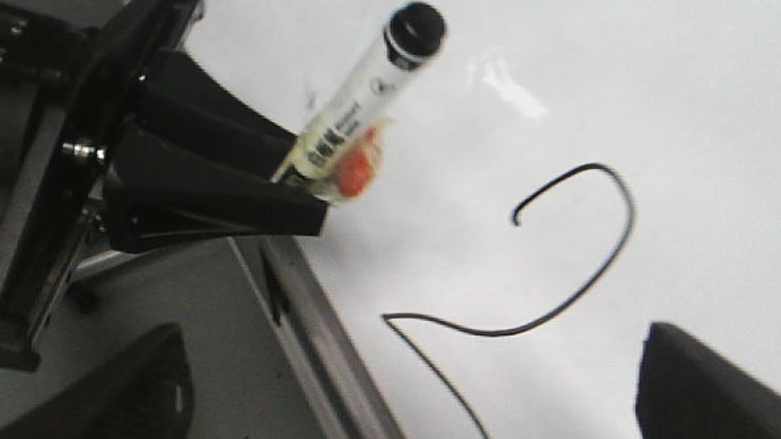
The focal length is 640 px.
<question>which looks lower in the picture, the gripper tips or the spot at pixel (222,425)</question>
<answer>the spot at pixel (222,425)</answer>
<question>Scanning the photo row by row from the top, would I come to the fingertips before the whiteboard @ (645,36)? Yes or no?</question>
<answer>no</answer>
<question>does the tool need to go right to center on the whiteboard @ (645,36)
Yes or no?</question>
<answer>yes</answer>
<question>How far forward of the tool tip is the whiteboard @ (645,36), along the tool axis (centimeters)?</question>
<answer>16.7</answer>
